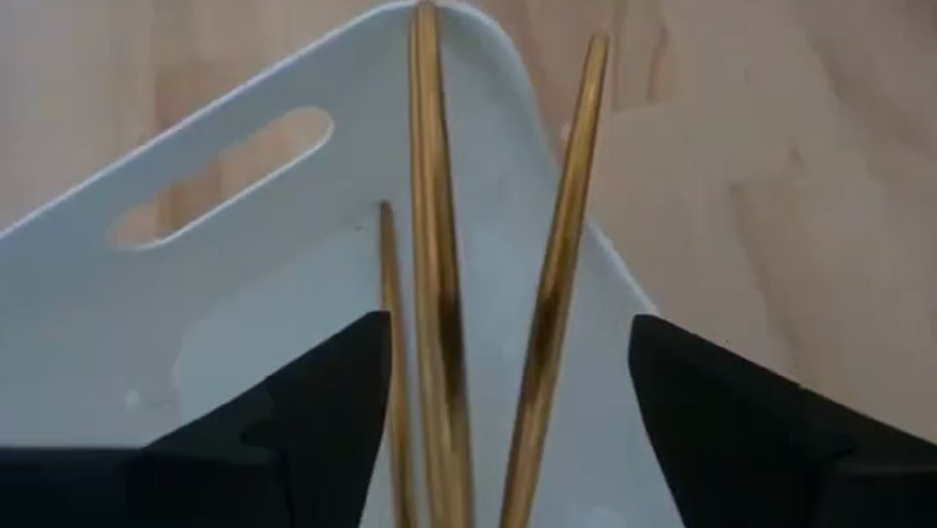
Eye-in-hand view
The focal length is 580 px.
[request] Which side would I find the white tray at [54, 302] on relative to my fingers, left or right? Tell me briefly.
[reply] Left.
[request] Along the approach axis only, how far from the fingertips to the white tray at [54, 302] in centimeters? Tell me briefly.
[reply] 2.2 cm from the fingertips.
